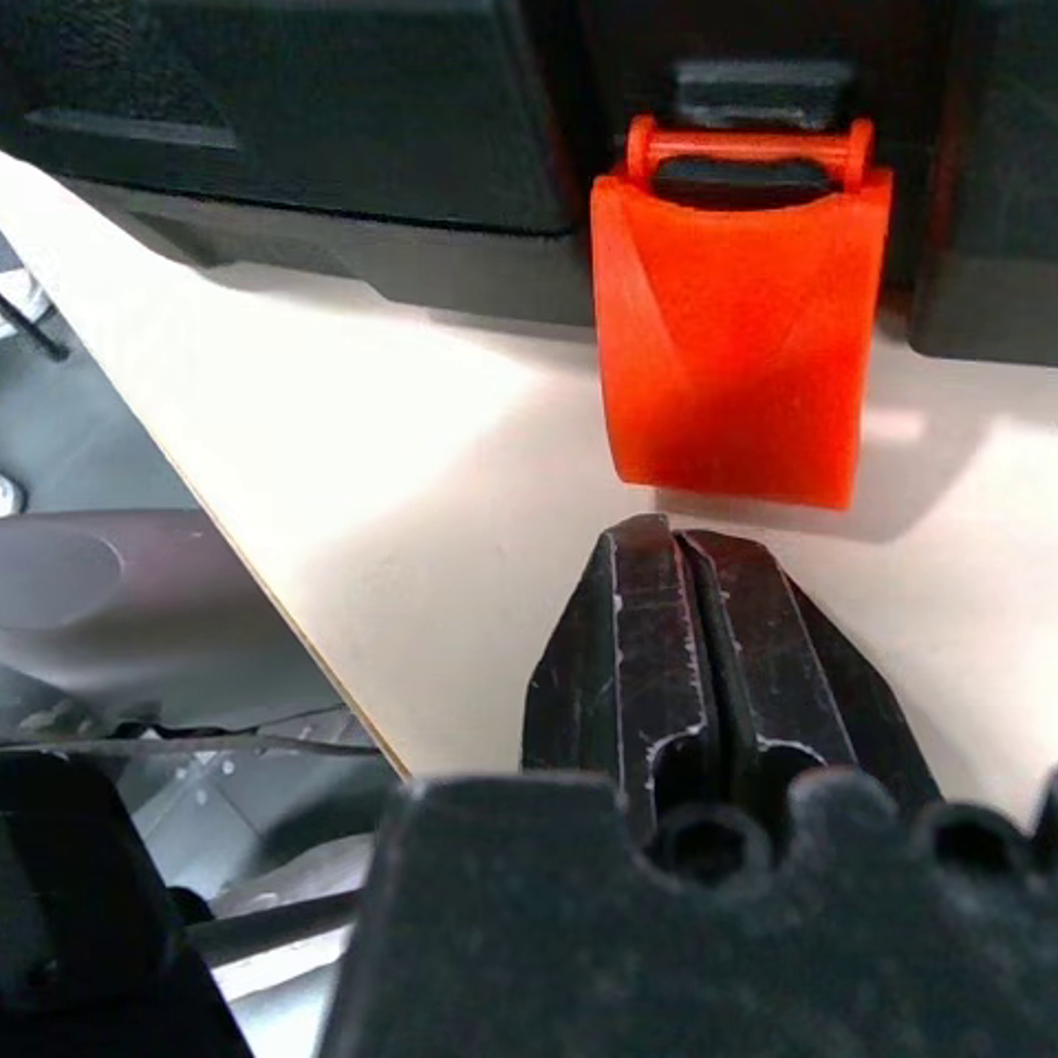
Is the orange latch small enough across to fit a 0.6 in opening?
No.

